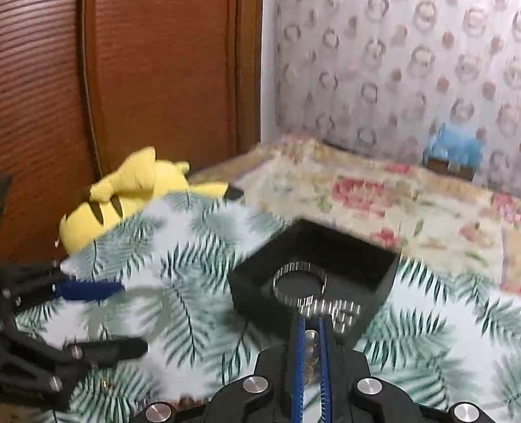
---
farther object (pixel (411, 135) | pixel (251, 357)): Pixel (411, 135)
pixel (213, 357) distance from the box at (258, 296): 7.7cm
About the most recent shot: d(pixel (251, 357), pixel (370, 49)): 209.6cm
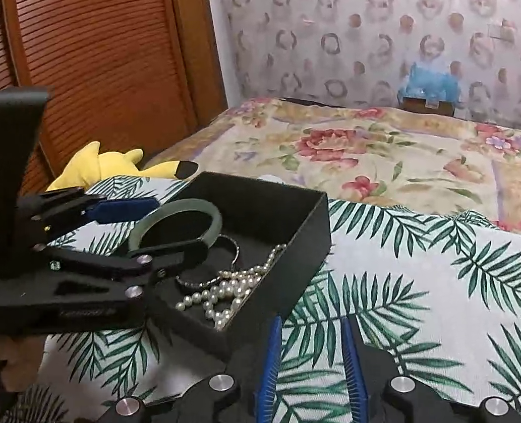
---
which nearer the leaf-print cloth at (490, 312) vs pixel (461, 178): The leaf-print cloth at (490, 312)
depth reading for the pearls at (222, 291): 23.2cm
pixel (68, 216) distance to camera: 18.5cm
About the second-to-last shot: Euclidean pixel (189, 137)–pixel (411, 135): 145.1cm
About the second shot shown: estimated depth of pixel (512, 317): 15.8cm
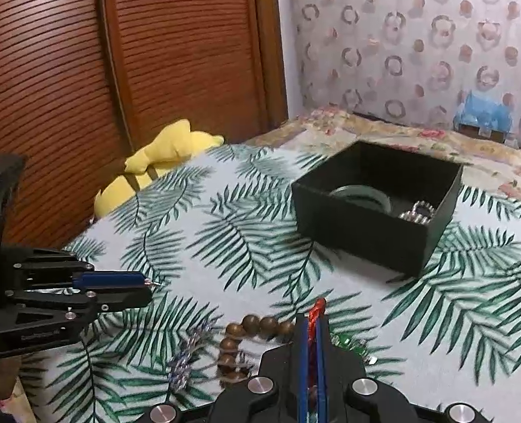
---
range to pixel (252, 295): 25.1cm
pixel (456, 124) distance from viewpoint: 163.4cm
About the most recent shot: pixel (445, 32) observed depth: 148.3cm
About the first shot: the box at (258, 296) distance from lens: 27.1cm
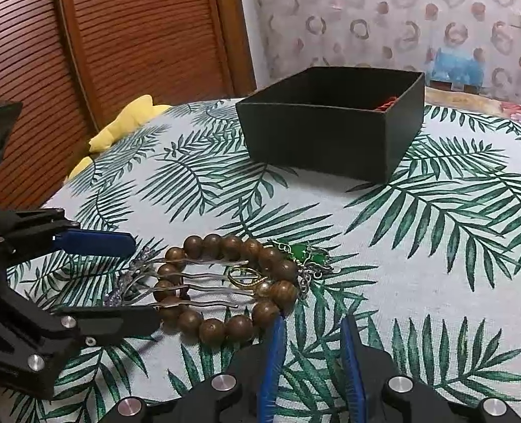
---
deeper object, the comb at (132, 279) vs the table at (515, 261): The comb
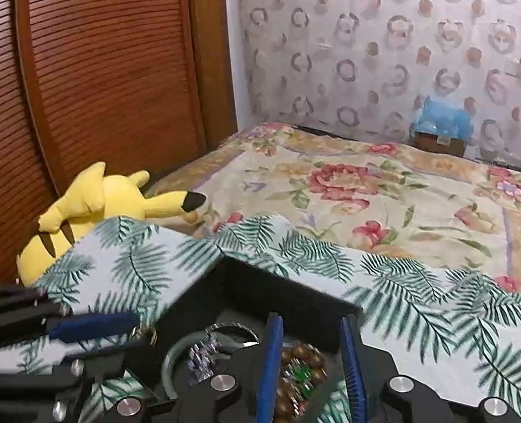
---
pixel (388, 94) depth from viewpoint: 174.8cm
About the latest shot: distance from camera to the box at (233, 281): 26.6cm
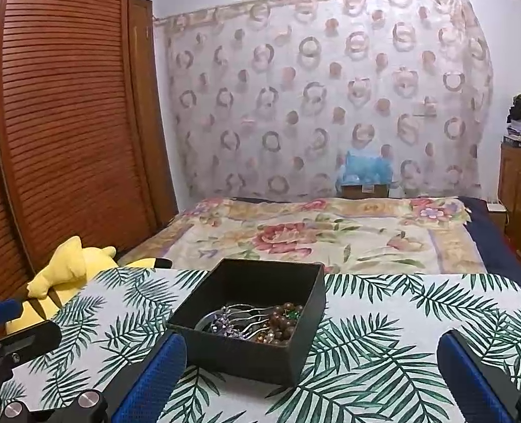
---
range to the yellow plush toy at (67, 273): 68.8cm
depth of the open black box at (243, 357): 25.1cm
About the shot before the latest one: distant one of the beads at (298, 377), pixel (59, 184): Pixel (59, 184)
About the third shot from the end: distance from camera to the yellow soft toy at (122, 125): 72.8cm
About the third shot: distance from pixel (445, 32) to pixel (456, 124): 62.6cm
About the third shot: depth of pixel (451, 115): 173.2cm
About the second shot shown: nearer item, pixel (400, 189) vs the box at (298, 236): The box at (298, 236)
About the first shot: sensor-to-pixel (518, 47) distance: 119.1cm
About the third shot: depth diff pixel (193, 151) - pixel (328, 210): 54.9cm
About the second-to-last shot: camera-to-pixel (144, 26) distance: 97.0cm
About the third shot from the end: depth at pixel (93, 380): 13.9cm
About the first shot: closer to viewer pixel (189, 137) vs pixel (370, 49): Pixel (189, 137)
